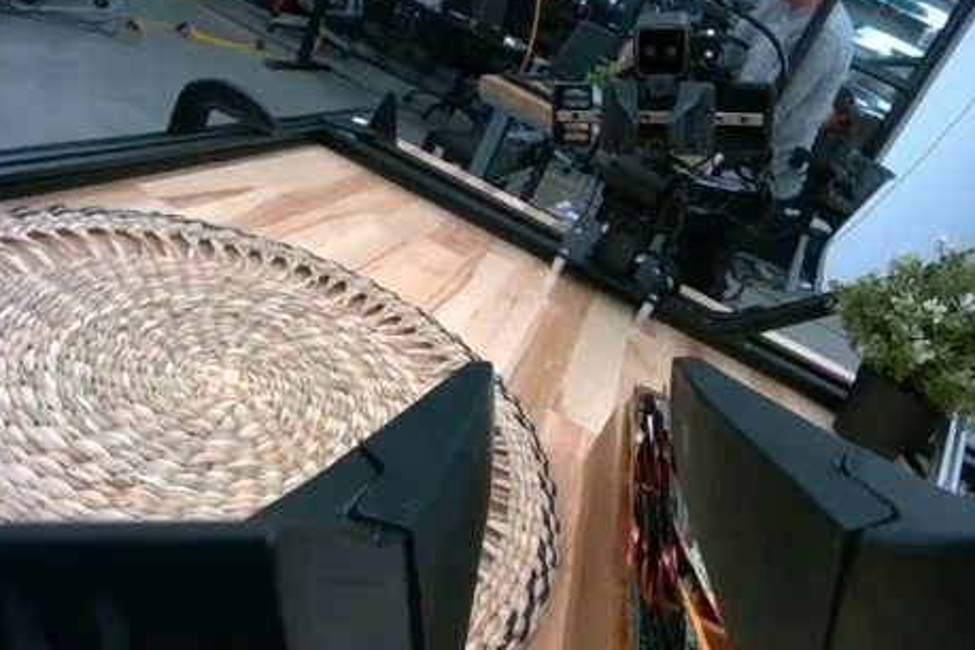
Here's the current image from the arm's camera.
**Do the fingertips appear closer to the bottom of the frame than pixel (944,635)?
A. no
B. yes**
A

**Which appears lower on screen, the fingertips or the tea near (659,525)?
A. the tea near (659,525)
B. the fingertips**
A

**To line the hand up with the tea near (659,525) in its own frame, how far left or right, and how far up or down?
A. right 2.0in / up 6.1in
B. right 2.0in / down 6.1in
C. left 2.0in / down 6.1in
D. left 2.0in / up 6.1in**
B

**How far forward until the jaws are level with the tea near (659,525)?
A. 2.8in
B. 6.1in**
B

